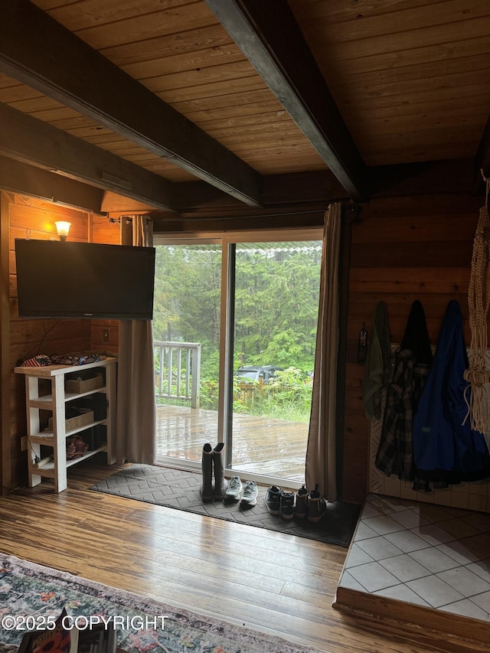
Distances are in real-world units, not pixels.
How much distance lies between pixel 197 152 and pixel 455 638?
258 centimetres

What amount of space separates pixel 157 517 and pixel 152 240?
2.10 meters

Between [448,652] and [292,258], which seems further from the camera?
[292,258]

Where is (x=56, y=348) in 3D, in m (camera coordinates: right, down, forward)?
(-1.56, 0.18, 3.64)

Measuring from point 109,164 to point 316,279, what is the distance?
163 cm

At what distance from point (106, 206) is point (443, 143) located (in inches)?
101

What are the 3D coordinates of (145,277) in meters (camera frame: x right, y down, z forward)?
(-0.77, -0.38, 3.43)

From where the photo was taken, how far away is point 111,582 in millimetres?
2248

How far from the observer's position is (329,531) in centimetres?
277

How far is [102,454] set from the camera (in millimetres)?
3881

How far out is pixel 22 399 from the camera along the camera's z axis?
3375mm

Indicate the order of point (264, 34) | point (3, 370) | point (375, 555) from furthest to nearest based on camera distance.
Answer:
point (3, 370) > point (375, 555) > point (264, 34)

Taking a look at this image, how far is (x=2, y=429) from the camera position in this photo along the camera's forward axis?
322cm

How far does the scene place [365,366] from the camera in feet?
9.94

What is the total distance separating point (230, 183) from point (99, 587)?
91.2 inches

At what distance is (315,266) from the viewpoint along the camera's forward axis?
3.30 m

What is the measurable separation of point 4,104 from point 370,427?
2854 millimetres

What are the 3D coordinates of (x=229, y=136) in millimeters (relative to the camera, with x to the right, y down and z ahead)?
(-86, -1042, 2424)

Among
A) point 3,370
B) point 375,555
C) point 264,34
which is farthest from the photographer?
point 3,370

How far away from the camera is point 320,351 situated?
122 inches

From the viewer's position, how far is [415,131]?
229cm

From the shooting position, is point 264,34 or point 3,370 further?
point 3,370
